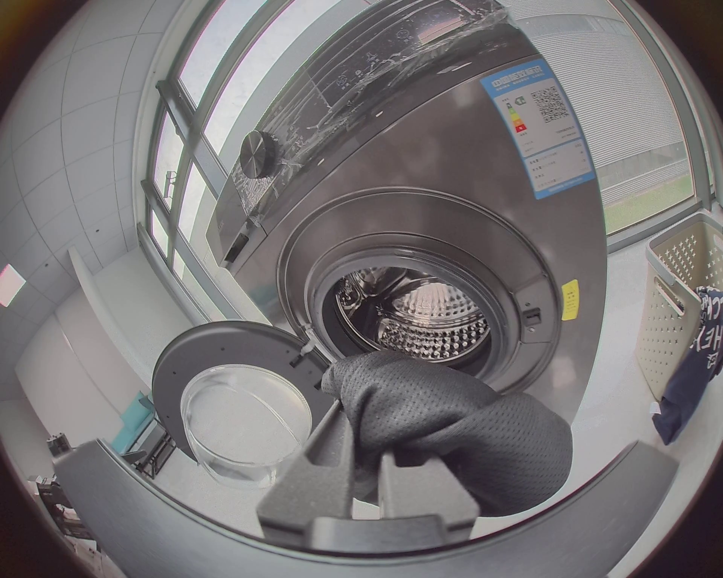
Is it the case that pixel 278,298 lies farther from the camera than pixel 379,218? yes
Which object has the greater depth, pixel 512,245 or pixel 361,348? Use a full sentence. Ranking pixel 512,245 and pixel 361,348 by depth, the farther comes out as pixel 361,348.
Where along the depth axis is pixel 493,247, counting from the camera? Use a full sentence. In this image, the depth of pixel 493,247 is roughly 6.7 inches.
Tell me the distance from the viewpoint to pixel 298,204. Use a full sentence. The distance from the camera to pixel 298,204 is 8.7 inches.
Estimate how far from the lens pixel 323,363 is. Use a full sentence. From where the picture was taken, pixel 323,363 is about 16.1 inches away.
